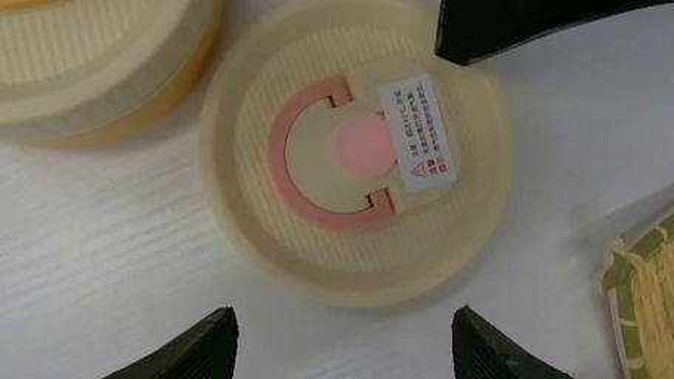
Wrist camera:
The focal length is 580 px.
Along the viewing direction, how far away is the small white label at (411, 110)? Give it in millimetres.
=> approximately 210 millimetres
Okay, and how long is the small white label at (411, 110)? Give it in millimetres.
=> approximately 40 millimetres
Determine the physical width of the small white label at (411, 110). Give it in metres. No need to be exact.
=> approximately 0.02 metres
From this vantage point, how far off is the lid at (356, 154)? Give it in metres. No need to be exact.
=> approximately 0.21 metres
